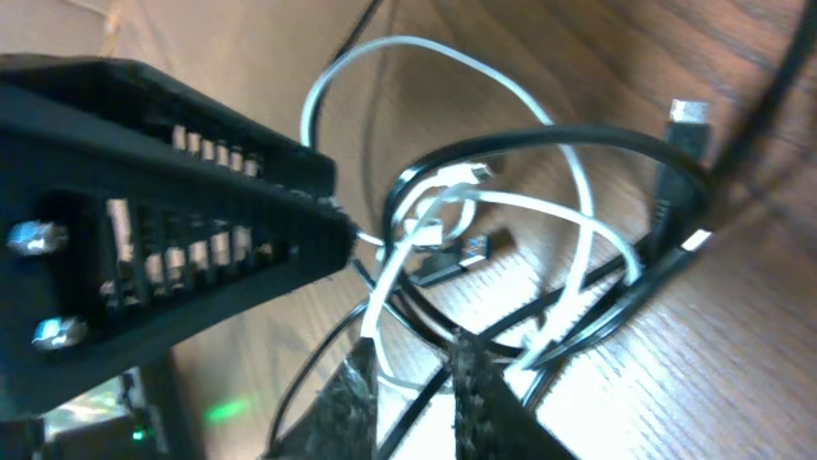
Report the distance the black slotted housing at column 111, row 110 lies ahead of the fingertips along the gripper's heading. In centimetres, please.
5.6 centimetres
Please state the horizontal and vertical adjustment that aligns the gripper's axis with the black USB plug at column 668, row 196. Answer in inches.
right by 3.3 inches, up by 1.0 inches
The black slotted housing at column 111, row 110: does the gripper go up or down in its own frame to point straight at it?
up
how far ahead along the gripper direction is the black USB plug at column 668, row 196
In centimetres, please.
5.2 centimetres
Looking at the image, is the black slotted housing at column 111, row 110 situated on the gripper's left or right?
left
